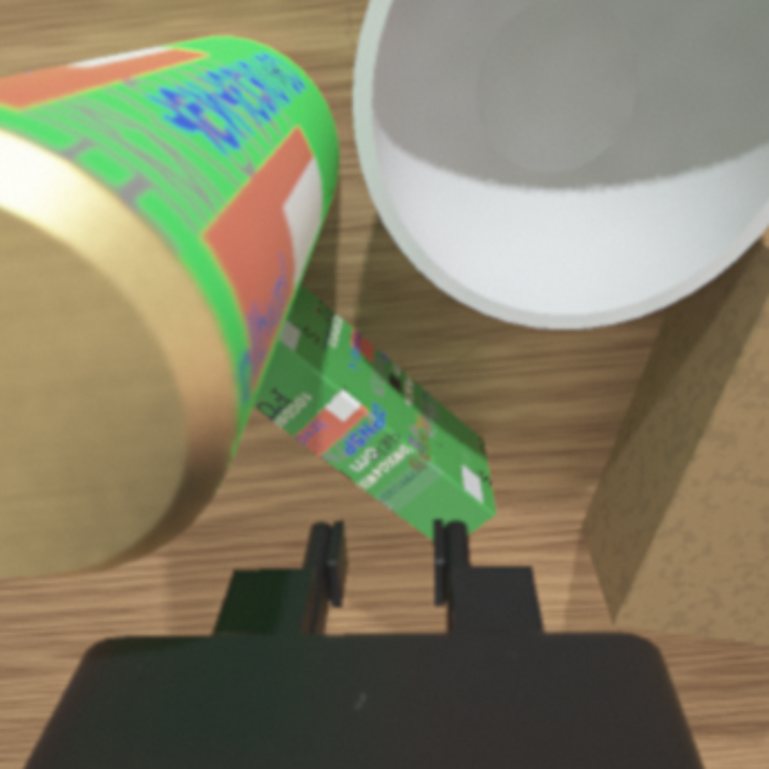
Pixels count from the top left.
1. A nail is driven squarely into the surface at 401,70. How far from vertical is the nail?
58°
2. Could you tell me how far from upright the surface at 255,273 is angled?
0°
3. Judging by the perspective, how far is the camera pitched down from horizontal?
61°
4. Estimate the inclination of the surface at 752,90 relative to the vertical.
30°
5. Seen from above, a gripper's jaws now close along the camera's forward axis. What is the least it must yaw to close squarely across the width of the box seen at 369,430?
43°
